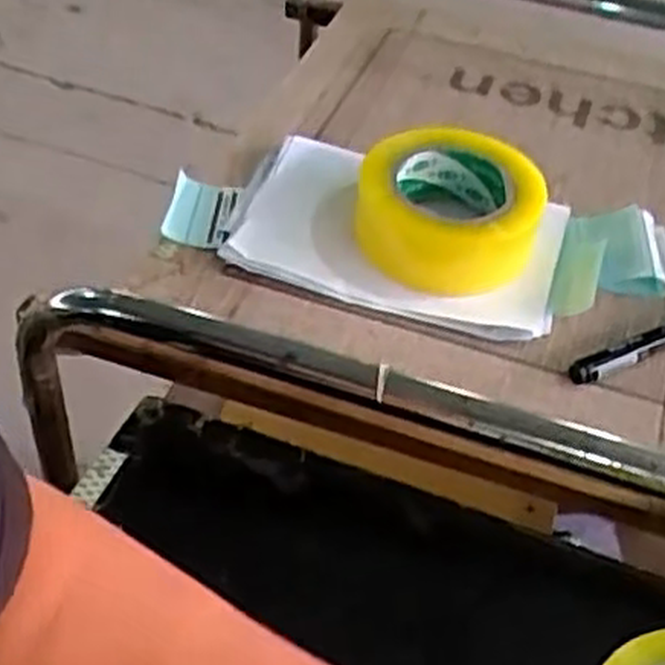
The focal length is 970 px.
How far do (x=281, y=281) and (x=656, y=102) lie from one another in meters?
0.41

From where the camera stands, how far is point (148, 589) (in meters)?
0.34

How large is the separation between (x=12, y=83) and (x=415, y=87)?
1751 mm

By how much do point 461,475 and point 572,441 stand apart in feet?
0.32

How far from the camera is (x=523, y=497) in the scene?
0.59m

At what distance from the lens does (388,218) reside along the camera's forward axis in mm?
656

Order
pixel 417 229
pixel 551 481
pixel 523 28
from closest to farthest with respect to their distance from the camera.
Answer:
pixel 551 481 < pixel 417 229 < pixel 523 28

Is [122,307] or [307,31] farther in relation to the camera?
[307,31]

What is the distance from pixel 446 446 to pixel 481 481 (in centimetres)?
4.0

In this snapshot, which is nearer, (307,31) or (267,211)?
(267,211)

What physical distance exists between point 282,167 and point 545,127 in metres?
0.24

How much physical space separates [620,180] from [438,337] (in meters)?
0.24

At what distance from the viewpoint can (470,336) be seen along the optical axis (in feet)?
2.03

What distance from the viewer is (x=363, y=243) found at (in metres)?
0.66

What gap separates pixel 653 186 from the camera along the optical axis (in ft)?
2.48

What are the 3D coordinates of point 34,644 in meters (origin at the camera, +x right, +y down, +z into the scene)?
(-0.096, 0.101, 0.314)

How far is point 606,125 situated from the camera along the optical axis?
0.82 m

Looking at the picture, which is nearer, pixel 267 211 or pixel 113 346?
pixel 113 346

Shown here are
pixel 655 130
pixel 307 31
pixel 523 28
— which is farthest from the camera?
pixel 307 31

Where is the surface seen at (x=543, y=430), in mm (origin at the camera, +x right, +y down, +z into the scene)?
(113, 52, 518)

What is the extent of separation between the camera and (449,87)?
84.9 centimetres

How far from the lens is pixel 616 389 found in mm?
591

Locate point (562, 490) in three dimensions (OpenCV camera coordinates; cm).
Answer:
(13.4, 9.2, 56.7)
